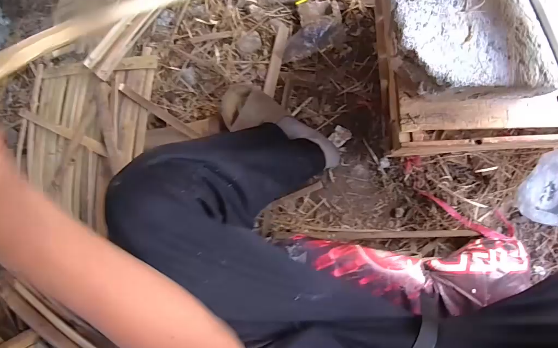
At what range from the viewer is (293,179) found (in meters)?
0.538

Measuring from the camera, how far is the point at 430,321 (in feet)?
1.087

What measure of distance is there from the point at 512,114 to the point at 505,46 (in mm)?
116

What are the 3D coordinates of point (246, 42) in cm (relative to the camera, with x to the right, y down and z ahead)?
(-9.1, -31.3, 76.9)

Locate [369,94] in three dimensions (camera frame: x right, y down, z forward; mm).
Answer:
(195, -176, 704)

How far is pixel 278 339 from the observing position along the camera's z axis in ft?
1.065

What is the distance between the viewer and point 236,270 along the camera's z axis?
1.023 feet

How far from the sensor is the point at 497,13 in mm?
261

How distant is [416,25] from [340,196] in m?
0.496

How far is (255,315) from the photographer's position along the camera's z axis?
0.318 m

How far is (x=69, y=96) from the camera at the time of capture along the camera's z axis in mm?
817

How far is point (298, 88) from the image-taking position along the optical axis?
0.760 metres

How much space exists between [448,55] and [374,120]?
0.433 metres

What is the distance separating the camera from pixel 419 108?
1.197 ft

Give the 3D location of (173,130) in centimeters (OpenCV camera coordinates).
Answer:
(-25.6, -10.0, 77.3)
